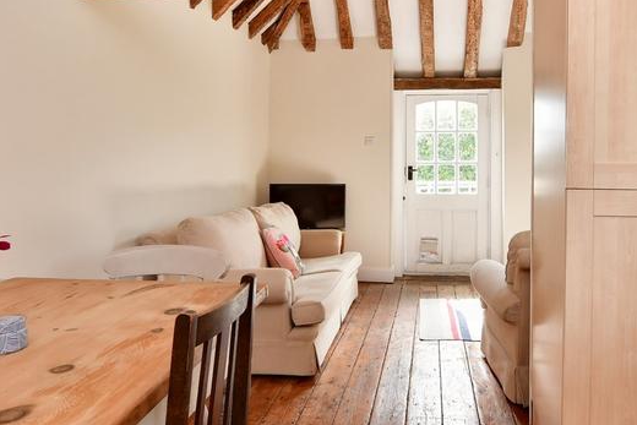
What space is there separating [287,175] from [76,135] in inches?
132

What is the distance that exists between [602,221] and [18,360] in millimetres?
1750

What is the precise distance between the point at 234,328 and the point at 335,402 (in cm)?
188

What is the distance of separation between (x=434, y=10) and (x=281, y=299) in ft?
11.7

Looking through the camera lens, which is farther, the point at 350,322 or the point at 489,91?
the point at 489,91

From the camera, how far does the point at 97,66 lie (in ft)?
10.5

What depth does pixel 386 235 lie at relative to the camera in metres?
6.11

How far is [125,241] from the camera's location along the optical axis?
3533 millimetres

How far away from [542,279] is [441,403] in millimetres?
986

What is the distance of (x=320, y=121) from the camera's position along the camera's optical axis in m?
6.16

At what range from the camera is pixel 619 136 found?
193 centimetres

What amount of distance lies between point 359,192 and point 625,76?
428cm

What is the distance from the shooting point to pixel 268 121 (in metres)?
6.29

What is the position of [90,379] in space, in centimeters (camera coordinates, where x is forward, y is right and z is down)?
(123, -44, 32)

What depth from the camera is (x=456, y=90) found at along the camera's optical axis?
6.21 meters

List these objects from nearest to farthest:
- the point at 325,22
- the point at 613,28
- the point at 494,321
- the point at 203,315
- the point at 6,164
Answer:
the point at 203,315 < the point at 613,28 < the point at 6,164 < the point at 494,321 < the point at 325,22

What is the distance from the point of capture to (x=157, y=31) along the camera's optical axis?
385cm

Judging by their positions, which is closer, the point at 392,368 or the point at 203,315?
the point at 203,315

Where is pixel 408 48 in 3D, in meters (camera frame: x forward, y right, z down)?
(6.07, 0.97, -1.75)

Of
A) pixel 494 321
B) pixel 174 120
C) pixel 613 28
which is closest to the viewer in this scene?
pixel 613 28

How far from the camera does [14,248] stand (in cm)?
264

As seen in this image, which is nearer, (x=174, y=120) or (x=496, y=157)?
(x=174, y=120)

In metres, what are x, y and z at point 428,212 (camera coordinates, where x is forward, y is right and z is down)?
(6.44, 1.22, -0.01)
